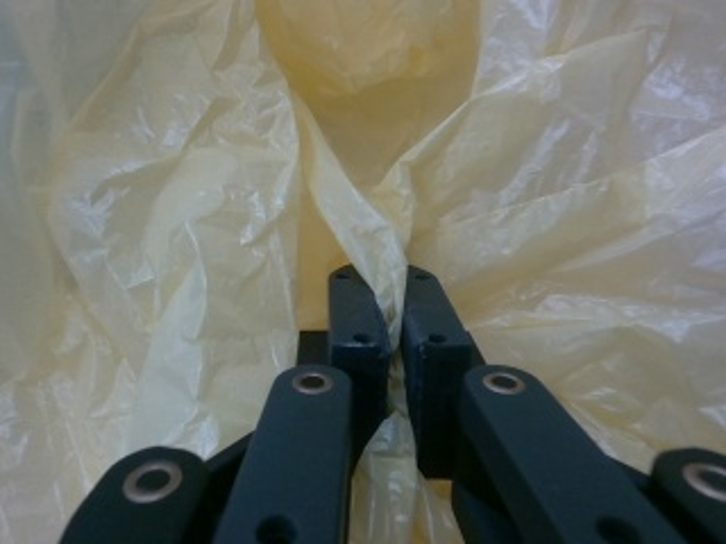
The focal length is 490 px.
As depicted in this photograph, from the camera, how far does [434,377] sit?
8.2 cm

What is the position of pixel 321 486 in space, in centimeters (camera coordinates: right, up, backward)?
(-0.5, -2.4, -5.4)

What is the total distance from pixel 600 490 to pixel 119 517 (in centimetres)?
5.2

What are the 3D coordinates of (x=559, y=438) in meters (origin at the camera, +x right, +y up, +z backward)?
(0.024, -0.021, -0.062)

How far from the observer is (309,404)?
0.224 feet

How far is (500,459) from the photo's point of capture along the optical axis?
0.06 meters

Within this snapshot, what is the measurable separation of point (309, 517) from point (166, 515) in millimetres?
16

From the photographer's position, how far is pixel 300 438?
0.201ft

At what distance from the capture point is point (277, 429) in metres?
0.06

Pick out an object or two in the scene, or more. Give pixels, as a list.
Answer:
- yellow film (196, 227)

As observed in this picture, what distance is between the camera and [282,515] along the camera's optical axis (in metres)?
0.05

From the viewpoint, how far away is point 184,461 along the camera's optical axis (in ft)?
0.20

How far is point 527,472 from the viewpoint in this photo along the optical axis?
0.186 feet
